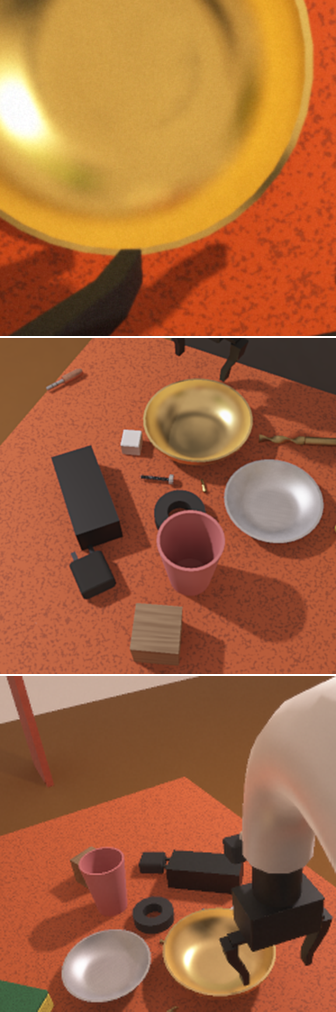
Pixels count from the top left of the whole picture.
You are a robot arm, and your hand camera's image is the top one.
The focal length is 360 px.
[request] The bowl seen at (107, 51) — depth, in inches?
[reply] 6.8in
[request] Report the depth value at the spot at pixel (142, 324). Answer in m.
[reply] 0.216m
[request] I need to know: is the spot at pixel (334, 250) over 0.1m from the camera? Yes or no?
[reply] Yes
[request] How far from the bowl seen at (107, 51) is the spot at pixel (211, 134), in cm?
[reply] 6.2cm
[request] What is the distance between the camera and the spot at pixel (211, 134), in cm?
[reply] 17.2cm
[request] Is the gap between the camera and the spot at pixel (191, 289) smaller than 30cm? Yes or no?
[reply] Yes
